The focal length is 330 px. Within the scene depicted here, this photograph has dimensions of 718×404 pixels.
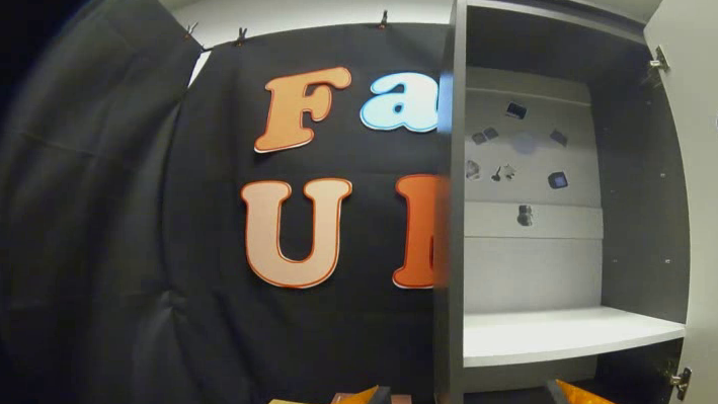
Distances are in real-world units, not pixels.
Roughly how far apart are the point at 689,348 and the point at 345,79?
1.06 m

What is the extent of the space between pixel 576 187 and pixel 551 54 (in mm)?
336

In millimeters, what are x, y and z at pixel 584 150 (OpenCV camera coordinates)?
(483, -149, 581)

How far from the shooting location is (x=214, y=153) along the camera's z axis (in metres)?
0.93

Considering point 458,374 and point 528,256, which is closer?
point 458,374

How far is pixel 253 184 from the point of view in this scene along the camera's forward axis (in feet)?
2.84

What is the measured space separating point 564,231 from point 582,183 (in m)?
0.14

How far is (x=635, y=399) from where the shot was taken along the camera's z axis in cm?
28.8

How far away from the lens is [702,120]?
0.24m

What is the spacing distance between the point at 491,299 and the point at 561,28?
59.8cm

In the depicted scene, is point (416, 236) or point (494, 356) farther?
point (416, 236)

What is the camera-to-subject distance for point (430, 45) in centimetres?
91.5

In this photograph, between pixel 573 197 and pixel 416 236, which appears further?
pixel 416 236

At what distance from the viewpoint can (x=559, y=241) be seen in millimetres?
539

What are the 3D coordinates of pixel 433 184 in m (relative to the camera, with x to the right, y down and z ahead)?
(0.178, -0.048, 0.762)

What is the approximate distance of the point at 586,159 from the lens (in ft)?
1.89

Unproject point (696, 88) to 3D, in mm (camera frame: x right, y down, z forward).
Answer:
(449, -224, 247)

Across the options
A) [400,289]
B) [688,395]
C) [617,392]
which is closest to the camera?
[688,395]

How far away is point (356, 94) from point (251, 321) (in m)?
0.76

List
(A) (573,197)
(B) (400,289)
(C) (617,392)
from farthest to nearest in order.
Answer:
(B) (400,289), (A) (573,197), (C) (617,392)

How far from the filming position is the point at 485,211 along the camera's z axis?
579 millimetres

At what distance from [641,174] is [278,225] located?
82.1cm

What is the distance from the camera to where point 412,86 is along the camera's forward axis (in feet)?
2.91
